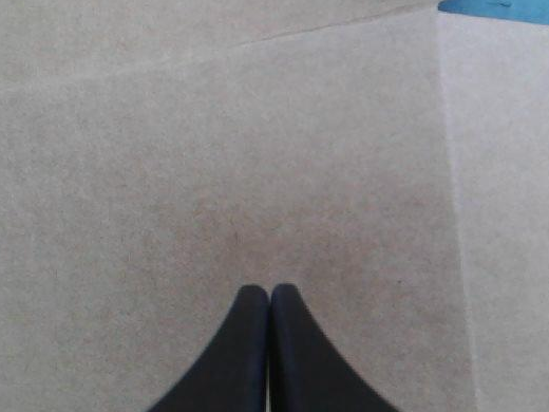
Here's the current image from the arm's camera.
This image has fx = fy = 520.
The straight-line distance between the surface at 317,12 and the surface at 135,211 is 9 cm.
From the viewpoint of this photo, the surface at 220,279 is 19 cm away.
The camera is separated from the surface at 335,263 by 18 cm.
The surface at 336,12 has a depth from the camera of 16 cm.
The camera sees the surface at 294,165 at a depth of 17 cm.
The distance from the camera to the surface at 317,12 is 16 cm.
The scene depth at the surface at 481,163 is 16 cm.
